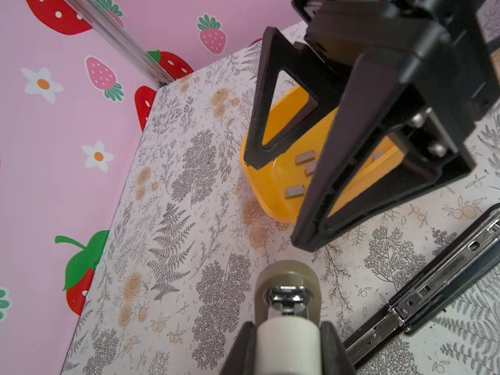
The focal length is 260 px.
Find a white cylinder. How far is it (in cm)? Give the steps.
Position in the image: (288, 371)
Endpoints: (254, 361), (321, 361)
Size in the image = 321 − 254 = 67 px
Real size ≈ 1.9 cm
Distance = focal length × real size / size in the image = 260 × 1.9 / 67 = 7.4 cm
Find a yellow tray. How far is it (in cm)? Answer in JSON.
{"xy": [280, 175], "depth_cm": 38.2}
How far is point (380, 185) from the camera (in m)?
0.119
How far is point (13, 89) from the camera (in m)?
0.456
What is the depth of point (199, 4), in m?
0.576
